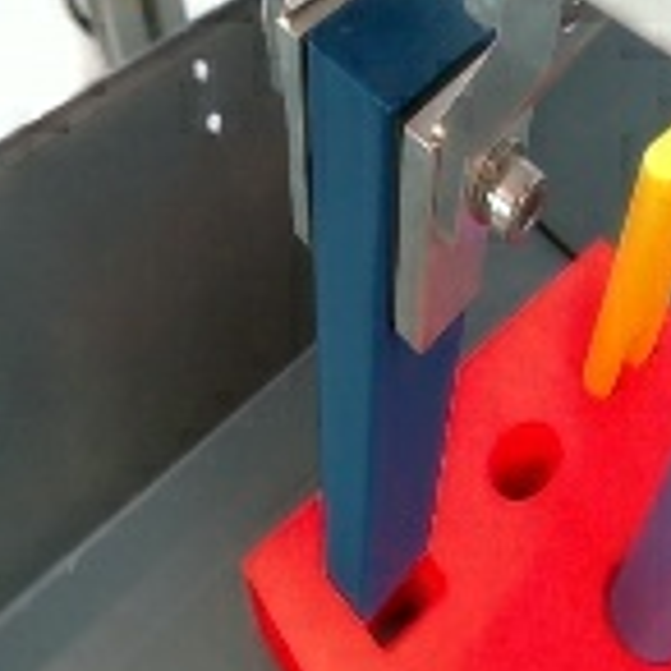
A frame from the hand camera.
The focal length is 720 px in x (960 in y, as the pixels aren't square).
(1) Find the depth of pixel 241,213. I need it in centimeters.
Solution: 36.3 cm
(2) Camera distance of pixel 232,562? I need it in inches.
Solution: 13.9 in
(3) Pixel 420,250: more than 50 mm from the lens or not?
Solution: yes
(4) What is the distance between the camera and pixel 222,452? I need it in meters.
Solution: 0.385 m
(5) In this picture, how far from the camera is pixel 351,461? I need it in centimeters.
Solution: 18.0 cm
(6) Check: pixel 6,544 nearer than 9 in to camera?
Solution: no
